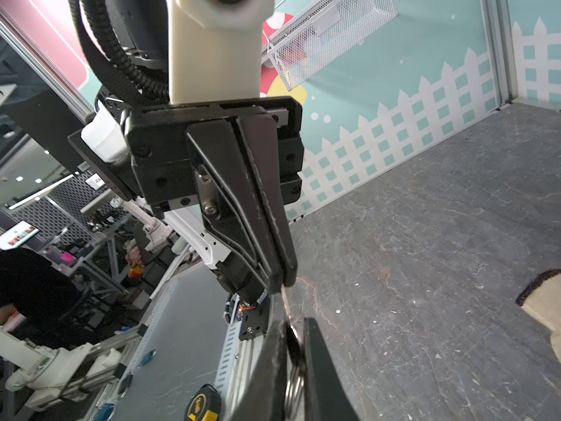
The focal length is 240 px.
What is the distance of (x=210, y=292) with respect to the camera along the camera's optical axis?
0.74 m

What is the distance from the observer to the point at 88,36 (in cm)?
13.0

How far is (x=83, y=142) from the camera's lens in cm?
38.0

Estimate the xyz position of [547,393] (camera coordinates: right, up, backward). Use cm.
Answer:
(26.9, -17.2, -22.6)

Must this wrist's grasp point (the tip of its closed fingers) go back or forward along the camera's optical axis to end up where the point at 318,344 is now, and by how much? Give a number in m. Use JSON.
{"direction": "back", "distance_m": 0.017}

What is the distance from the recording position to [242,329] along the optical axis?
53.4 centimetres

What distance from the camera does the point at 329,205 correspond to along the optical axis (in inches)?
27.80

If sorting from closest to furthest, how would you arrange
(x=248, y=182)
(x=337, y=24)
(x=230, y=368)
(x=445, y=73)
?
(x=248, y=182)
(x=337, y=24)
(x=230, y=368)
(x=445, y=73)

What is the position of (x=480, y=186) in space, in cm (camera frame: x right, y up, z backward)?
(39.2, 4.5, -43.5)

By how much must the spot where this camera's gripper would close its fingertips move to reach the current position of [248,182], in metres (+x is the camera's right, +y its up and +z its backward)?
(-0.019, 0.059, -0.010)

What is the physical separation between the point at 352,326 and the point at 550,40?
26.55 inches

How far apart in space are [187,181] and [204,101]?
0.04 m

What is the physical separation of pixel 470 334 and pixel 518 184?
0.916 feet

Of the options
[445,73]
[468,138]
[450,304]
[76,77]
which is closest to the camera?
[450,304]

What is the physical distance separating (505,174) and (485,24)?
382 mm

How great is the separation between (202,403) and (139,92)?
1.552 ft

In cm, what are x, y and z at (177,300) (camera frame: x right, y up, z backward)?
(-34.0, -28.0, -82.6)

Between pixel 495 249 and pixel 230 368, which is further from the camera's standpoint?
pixel 230 368

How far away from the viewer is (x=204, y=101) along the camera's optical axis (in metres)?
0.13

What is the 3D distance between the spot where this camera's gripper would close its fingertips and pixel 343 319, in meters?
0.36

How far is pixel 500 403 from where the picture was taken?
0.24 meters

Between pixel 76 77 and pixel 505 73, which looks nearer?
pixel 505 73

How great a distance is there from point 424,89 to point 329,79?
266mm

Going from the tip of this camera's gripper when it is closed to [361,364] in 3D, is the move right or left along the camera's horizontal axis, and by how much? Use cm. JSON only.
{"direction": "right", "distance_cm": 11.6}

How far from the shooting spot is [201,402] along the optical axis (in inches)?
17.02

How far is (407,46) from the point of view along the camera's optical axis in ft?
1.86

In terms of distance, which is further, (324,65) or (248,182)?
(324,65)
